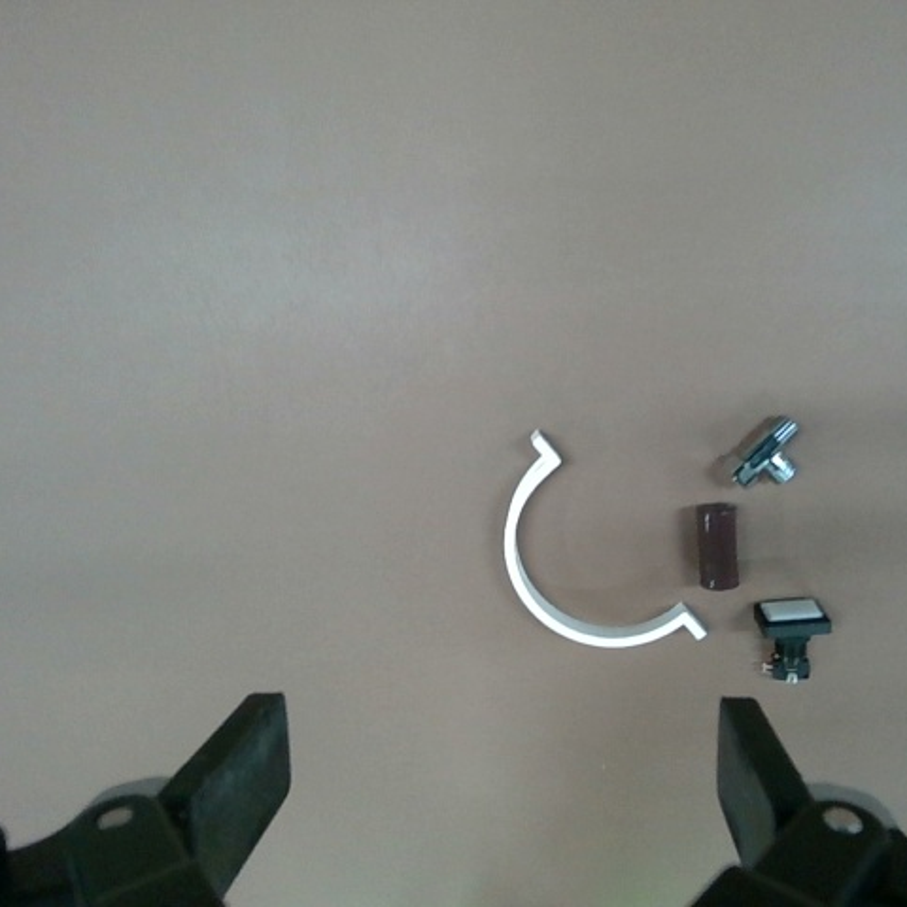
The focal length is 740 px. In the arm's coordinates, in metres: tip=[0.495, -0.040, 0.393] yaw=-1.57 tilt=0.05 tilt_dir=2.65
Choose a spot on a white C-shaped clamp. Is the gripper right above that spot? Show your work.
White C-shaped clamp: at (607, 637)
Spot straight below the gripper: (546, 477)
Gap right in the image: about 0.045 m
Gap up in the image: about -0.124 m
Image right, in the arm's axes = (cos(yaw), sin(yaw)) = (cos(-1.57), sin(-1.57)) = (0.001, -1.000)
Image up, in the arm's axes = (-sin(yaw), cos(yaw)) = (1.000, 0.001)
Move = gap right * image right + gap up * image up = 0.045 * (0.001, -1.000) + (-0.124) * (1.000, 0.001) = (-0.124, -0.045) m
New position = tip + move = (0.495, -0.040) + (-0.124, -0.045) = (0.371, -0.085) m
Distance to move = sqrt((-0.124)^2 + (-0.045)^2) = 0.132 m
Lined up (within 0.02 m)? 0.132 >= 0.02, so no
